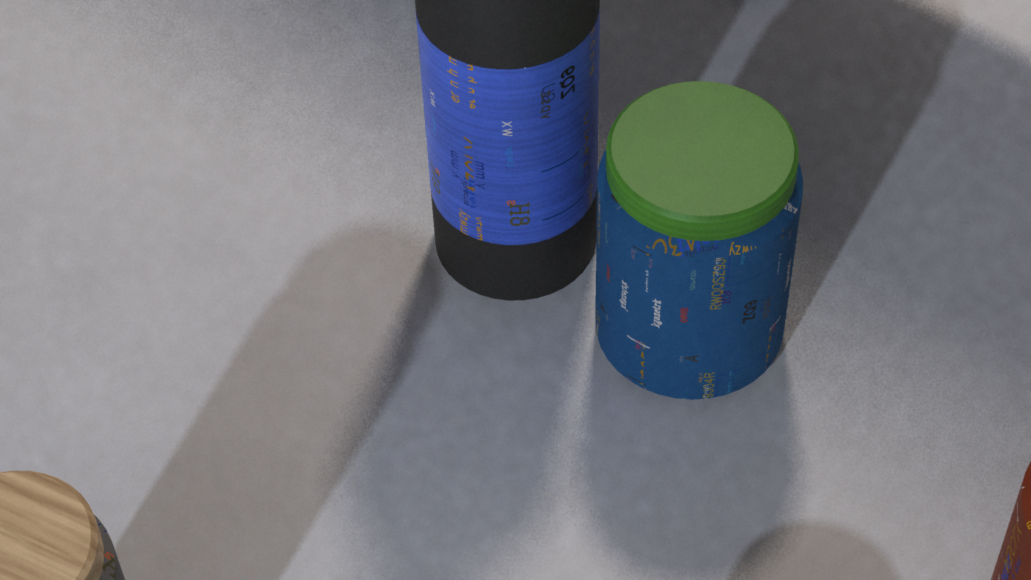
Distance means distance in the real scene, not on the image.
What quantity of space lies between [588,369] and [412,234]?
4.50 inches

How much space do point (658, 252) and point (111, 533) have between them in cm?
26.1

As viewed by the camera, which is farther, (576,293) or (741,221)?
(576,293)

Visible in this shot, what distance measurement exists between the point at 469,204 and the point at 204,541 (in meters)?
0.18

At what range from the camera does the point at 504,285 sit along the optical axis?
0.91 m

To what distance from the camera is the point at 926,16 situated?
3.375ft

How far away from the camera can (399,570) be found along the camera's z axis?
2.730 ft

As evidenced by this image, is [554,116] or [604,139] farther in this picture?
[604,139]

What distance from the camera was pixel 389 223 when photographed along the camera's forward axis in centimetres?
95.0

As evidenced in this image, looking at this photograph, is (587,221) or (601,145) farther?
(601,145)

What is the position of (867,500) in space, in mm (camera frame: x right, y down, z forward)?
(149, 89, 848)

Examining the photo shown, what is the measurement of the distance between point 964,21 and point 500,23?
34.1cm

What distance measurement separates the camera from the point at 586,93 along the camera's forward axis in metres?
0.84

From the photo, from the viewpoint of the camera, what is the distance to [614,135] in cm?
81.5

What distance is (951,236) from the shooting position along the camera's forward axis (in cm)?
93.7

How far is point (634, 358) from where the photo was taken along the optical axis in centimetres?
86.7

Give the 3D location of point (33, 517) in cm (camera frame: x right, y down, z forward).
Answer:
(-16.3, 7.7, 67.8)
